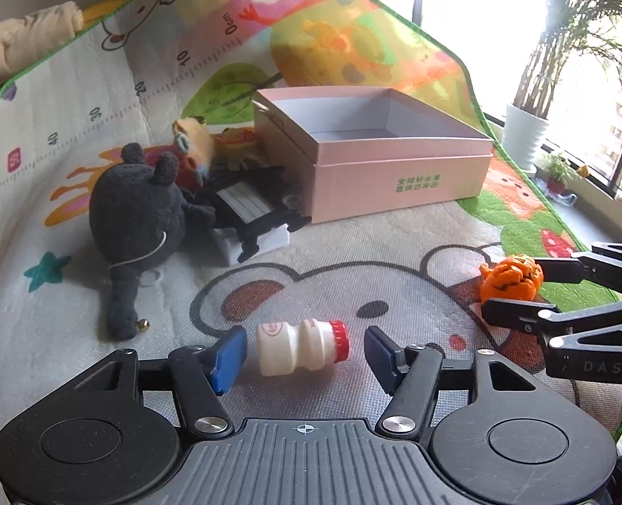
which of the surface at (129, 218) and the surface at (49, 156) does the camera see from farther away
surface at (49, 156)

the depth at the surface at (483, 148) (centimeters)? A rough figure will do. Digits only.
27

Estimate the distance between the camera and the surface at (392, 245). In centimeters, please. A rough figure will do. Digits only.
24

Could you estimate how far the surface at (444, 306) is from the camera (centimeters)? A rough figure will do. Digits only.
20

Between the surface at (424, 214) and the surface at (377, 336), which is at greater depth?
surface at (424, 214)

Please give distance of the surface at (483, 148) from the surface at (377, 336). In centimeters, please. A rough figure will do. Digits only.
25

